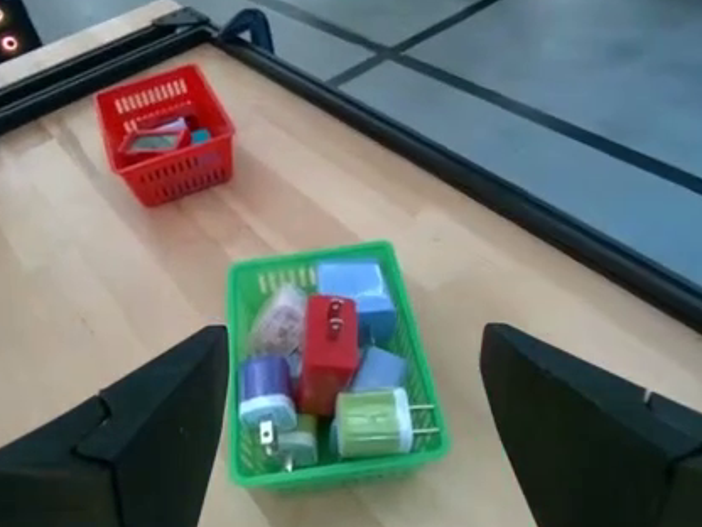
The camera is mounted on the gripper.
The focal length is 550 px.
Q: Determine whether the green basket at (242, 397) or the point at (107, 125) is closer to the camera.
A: The green basket at (242, 397)
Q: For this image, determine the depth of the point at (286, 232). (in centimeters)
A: About 47.0 cm
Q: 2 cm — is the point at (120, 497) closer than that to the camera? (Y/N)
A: N
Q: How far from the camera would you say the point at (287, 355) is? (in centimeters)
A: About 33.5 cm
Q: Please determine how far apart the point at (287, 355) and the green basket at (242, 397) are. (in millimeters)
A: About 46 mm
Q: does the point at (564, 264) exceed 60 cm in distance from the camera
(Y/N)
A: N
